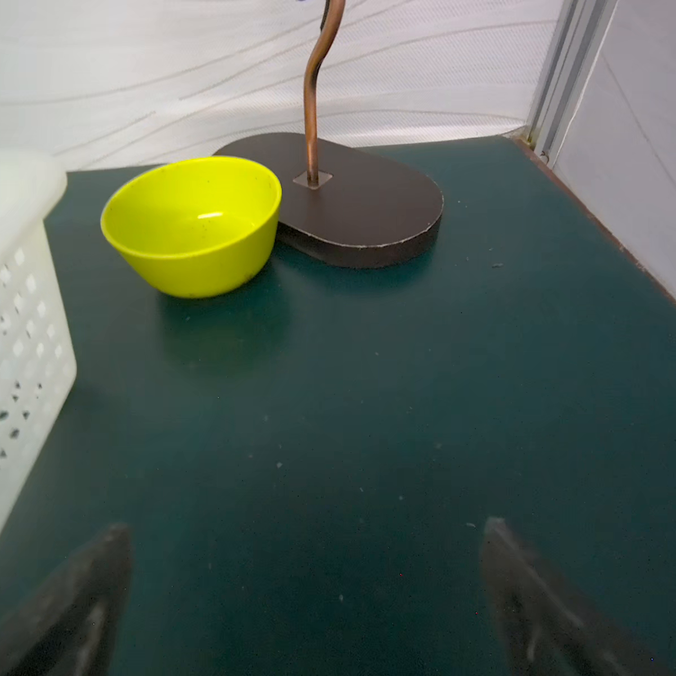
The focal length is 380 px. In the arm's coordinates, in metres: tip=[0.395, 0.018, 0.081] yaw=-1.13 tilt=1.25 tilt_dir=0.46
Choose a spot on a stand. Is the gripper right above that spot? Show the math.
Stand: at (361, 198)
Spot straight below the gripper: (312, 615)
Error right in the picture ≈ 0.043 m
Error up in the picture ≈ 0.255 m
Picture right, in the arm's axes = (cos(yaw), sin(yaw)) = (cos(-1.13), sin(-1.13)) = (0.427, -0.904)
Picture up, in the arm's axes = (-sin(yaw), cos(yaw)) = (0.904, 0.427)
Move = error right × picture right + error up × picture up = 0.043 × (0.427, -0.904) + 0.255 × (0.904, 0.427) = (0.249, 0.070) m
New position = tip + move = (0.395, 0.018) + (0.249, 0.070) = (0.644, 0.088) m
Length of the move = √(0.249² + 0.070²) = 0.259 m
Lined up (within 0.02 m)? 0.259 ≥ 0.02, so no
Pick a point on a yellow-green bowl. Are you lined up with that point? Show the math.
Yellow-green bowl: at (192, 228)
Spot straight below the gripper: (312, 615)
Error right in the picture ≈ -0.091 m
Error up in the picture ≈ 0.231 m
Picture right, in the arm's axes = (cos(yaw), sin(yaw)) = (cos(-1.13), sin(-1.13)) = (0.427, -0.904)
Picture up, in the arm's axes = (-sin(yaw), cos(yaw)) = (0.904, 0.427)
Move = error right × picture right + error up × picture up = -0.091 × (0.427, -0.904) + 0.231 × (0.904, 0.427) = (0.170, 0.181) m
New position = tip + move = (0.395, 0.018) + (0.170, 0.181) = (0.565, 0.199) m
Length of the move = √(0.170² + 0.181²) = 0.248 m
Lined up (within 0.02 m)? 0.248 ≥ 0.02, so no
